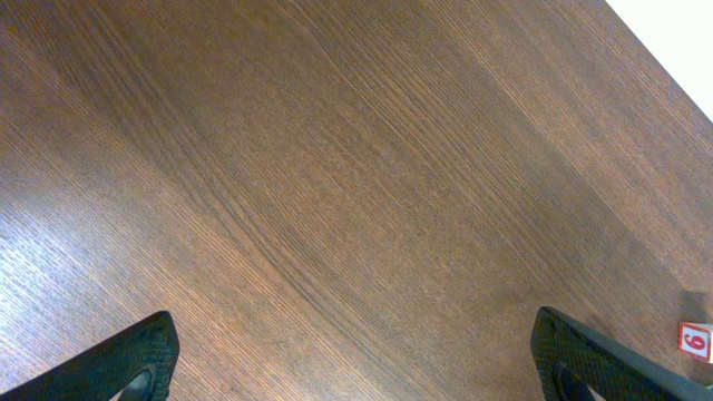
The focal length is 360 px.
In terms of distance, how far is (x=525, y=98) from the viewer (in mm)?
349

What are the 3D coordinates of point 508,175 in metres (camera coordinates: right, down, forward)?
(0.144, -0.025, 0.344)

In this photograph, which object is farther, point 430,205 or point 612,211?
point 612,211

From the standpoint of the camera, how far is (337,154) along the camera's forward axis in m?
0.323

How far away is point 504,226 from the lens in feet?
1.121

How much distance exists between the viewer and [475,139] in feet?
1.118

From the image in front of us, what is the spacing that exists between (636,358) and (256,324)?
28.8 centimetres

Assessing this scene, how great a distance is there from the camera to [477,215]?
33.9cm

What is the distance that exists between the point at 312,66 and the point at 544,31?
231mm

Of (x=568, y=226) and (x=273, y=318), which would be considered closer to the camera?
(x=273, y=318)

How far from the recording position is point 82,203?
0.966 feet

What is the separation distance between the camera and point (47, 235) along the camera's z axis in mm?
290

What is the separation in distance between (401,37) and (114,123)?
26.2cm

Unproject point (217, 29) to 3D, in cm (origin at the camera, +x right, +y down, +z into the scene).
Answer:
(-12.2, -15.0, 31.3)

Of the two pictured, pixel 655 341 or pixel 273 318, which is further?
pixel 655 341

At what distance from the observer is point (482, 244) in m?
0.339

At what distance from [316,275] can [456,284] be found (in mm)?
128
